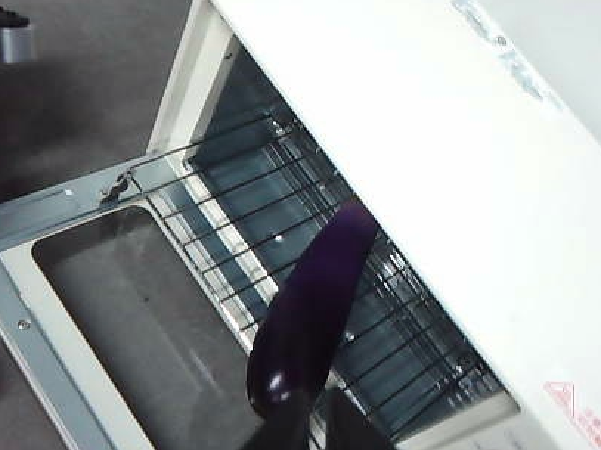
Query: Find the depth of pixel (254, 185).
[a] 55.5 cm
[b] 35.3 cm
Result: a
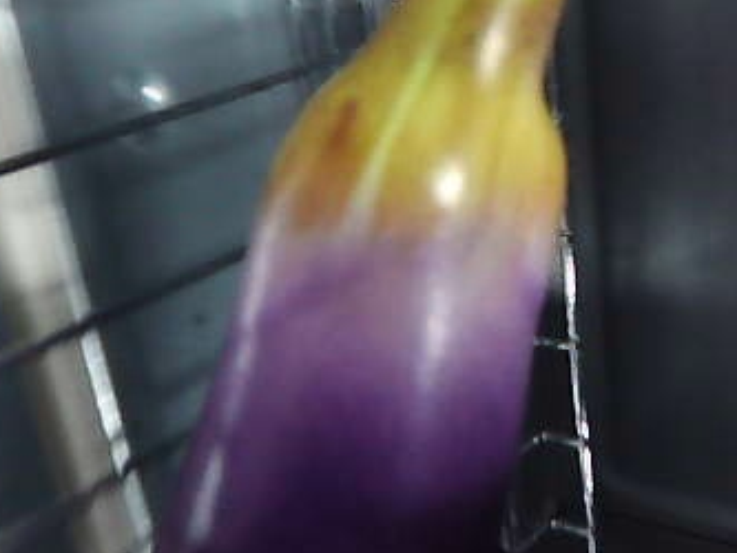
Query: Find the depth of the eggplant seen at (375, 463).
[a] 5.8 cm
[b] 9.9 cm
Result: b
